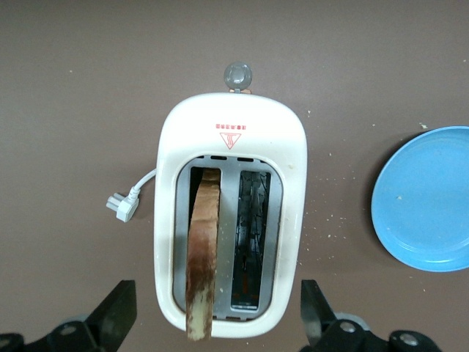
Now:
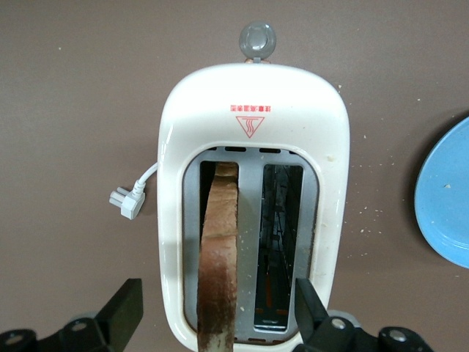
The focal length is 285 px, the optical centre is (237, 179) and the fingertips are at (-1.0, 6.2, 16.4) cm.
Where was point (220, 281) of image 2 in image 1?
[204, 251]
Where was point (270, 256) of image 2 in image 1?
[247, 254]
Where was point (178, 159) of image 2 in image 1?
[173, 164]
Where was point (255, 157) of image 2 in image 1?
[234, 164]
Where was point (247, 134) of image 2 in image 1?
[228, 146]
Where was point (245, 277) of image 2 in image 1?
[224, 262]
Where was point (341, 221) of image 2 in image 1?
[301, 216]
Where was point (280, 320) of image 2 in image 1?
[253, 302]
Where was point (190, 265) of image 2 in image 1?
[179, 261]
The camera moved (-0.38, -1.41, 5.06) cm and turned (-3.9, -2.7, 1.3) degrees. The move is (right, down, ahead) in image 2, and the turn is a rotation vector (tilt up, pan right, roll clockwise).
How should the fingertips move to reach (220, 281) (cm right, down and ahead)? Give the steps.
Match in image 1: (204, 251)
Lens distortion: small
With the camera's turn undone = (204, 251) rotated by (3.9, 2.7, -1.3) degrees = (219, 231)
Parallax in y = 231 - 281 = -50 px
Pixels from centre = 231 - 179 = 52 px
Depth = (focal length * move down - pixels from centre * move ahead) / parallax = (285 * (-1.41) - 52 * 5.06) / (-50) = (-401.85 - 263.12) / (-50) = -664.97 / (-50) = 13.3 cm
Right of the camera = (x - centre x) * depth / focal length = (220 - 237) * 13.3 / 285 = -0.8 cm
Down from the camera = (y - centre y) * depth / focal length = (281 - 179) * 13.3 / 285 = 4.8 cm
Offset = (right, down, depth) - fingertips = (-0.8, 4.8, 13.3) - (-1.0, 6.2, 16.4) = (0.2, -1.4, -3.1) cm
Is that point where the fingertips would close? maybe
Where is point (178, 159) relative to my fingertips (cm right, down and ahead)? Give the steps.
Match in image 1: (173, 164)
Lens distortion: small
With the camera's turn undone = (173, 164) rotated by (3.9, 2.7, -1.3) degrees = (186, 146)
Parallax in y = 146 - 159 = -13 px
Pixels from centre = 146 - 179 = -33 px
Depth = (focal length * move down - pixels from centre * move ahead) / parallax = (285 * (-1.41) - (-33) * 5.06) / (-13) = (-401.85 - (-166.98)) / (-13) = -234.87 / (-13) = 18.1 cm
Right of the camera = (x - centre x) * depth / focal length = (178 - 237) * 18.1 / 285 = -3.7 cm
Down from the camera = (y - centre y) * depth / focal length = (159 - 179) * 18.1 / 285 = -1.3 cm
Offset = (right, down, depth) - fingertips = (-3.7, -1.3, 18.1) - (-1.0, 6.2, 16.4) = (-2.7, -7.5, 1.7) cm
Is that point where the fingertips would close? no
